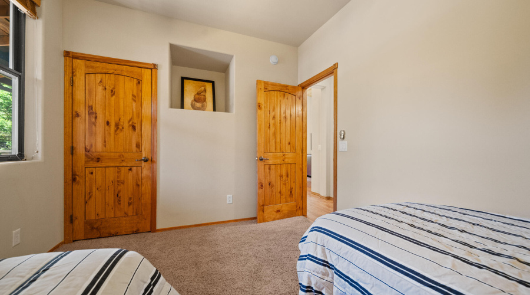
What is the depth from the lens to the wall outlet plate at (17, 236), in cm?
156.3
